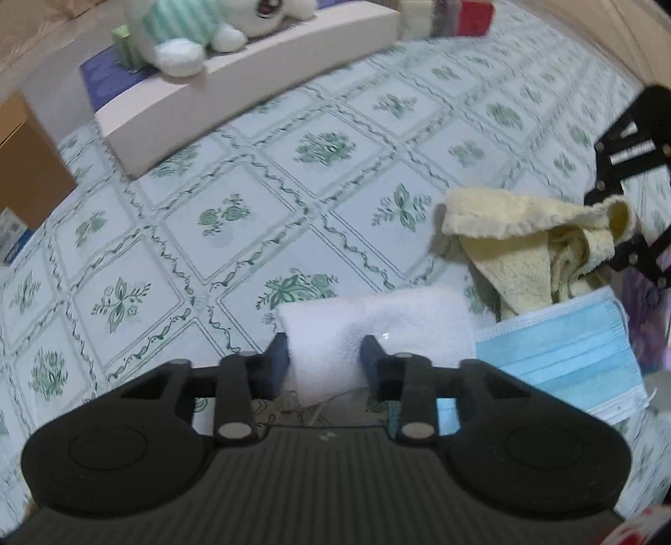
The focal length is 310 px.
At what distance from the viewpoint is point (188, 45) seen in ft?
0.625

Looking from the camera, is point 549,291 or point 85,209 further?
point 85,209

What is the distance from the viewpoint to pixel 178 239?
21.0 cm

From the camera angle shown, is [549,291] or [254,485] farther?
[549,291]

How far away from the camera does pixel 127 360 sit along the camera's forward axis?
0.170 meters

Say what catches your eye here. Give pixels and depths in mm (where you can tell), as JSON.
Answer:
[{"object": "plush", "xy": [201, 37], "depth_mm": 198}, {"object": "folded white cloth", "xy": [377, 330]}, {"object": "floral tablecloth", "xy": [235, 234], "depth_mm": 212}, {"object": "yellow towel", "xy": [524, 247], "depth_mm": 173}]

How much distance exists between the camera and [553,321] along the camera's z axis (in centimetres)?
15.3

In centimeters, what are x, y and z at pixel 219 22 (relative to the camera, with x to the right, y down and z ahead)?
(-9.3, -20.8, 19.7)

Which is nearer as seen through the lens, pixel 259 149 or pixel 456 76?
pixel 259 149

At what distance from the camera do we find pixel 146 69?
0.225 m

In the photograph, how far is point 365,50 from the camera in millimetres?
305

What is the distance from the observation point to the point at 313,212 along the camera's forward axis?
22.1cm

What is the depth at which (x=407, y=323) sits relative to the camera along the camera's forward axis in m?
0.173

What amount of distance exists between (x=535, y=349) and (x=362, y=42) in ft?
1.146

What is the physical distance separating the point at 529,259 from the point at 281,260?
163mm

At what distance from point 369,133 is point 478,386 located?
0.774 ft

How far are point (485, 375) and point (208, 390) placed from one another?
0.085 m

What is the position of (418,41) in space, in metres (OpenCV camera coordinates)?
(0.128, -0.315, 0.345)
